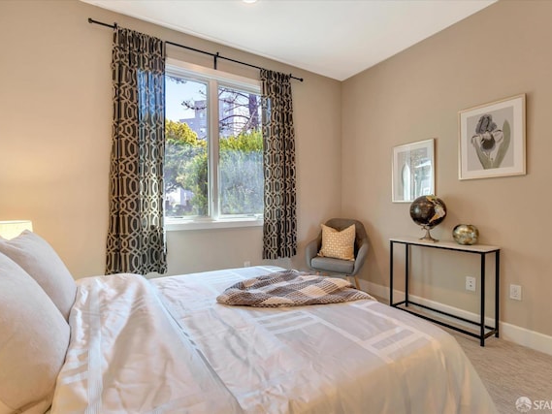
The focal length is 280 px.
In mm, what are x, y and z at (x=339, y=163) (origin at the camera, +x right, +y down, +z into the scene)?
(896, -621, 4023)

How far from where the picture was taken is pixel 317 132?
3.81 m

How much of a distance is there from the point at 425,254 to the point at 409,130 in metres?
1.37

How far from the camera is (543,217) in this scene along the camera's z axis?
7.29ft

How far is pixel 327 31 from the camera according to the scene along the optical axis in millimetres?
2824

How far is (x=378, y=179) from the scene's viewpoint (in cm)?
352

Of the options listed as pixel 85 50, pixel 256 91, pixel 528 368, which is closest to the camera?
pixel 528 368

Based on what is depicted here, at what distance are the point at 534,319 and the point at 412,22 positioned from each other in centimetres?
279

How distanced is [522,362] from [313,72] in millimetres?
3590

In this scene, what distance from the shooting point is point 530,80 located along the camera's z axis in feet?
7.47

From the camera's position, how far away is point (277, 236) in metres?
3.39

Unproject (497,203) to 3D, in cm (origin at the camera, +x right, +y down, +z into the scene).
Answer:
(192, -3, 248)

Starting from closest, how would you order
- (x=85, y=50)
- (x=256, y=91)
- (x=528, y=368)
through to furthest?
(x=528, y=368) → (x=85, y=50) → (x=256, y=91)

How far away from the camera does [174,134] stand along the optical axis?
2906mm

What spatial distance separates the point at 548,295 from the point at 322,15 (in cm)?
298

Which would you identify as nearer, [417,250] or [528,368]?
[528,368]

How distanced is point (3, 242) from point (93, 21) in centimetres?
219

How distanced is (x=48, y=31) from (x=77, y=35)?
20 centimetres

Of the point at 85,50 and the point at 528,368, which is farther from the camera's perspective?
the point at 85,50

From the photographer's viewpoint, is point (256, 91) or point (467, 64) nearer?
point (467, 64)

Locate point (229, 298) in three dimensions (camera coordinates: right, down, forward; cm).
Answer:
(-24, 47, 145)

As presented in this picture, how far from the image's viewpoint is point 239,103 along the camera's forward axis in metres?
3.33

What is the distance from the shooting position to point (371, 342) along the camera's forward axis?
3.46ft
